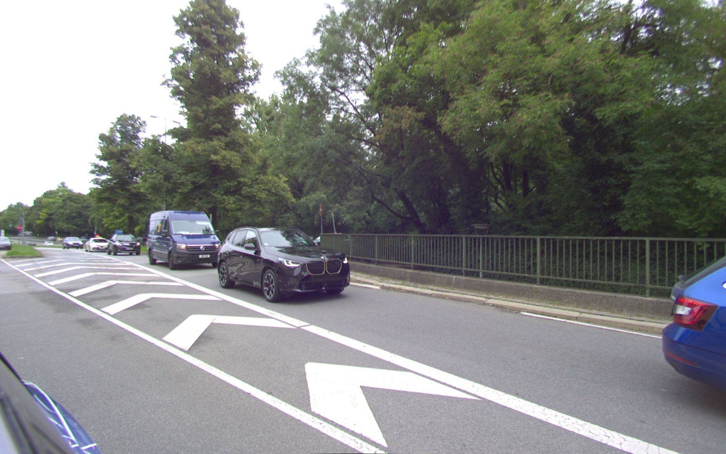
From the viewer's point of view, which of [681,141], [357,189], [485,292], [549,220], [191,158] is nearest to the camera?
[485,292]

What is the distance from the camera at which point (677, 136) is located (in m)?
10.4

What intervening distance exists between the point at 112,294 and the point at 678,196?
50.6ft

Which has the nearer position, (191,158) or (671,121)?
(671,121)

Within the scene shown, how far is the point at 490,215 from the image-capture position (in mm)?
16792

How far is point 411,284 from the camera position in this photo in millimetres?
10451

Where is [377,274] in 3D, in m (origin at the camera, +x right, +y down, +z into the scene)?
(0.62, 1.51, 11.93)

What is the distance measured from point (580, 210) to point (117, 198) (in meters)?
51.3

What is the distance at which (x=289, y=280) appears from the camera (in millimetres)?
8153

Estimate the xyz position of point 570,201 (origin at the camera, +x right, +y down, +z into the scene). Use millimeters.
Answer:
(7388, -806, 13119)

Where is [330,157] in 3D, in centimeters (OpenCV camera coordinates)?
(-132, -323, 1852)

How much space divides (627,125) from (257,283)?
12.3 m

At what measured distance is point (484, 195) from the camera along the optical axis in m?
16.3

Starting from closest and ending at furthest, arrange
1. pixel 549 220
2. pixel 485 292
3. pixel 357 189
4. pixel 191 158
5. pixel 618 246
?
pixel 485 292
pixel 618 246
pixel 549 220
pixel 357 189
pixel 191 158

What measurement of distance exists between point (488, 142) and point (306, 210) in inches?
1987

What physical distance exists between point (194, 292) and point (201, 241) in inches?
268

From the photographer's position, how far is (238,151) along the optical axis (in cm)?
3460

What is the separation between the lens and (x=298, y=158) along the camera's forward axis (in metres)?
16.1

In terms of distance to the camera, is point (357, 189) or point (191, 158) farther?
point (191, 158)

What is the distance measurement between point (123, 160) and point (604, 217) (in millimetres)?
49342

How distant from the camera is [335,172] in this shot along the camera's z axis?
16324 millimetres

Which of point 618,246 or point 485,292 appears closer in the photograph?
point 485,292

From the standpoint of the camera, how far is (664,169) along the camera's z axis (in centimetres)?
1041
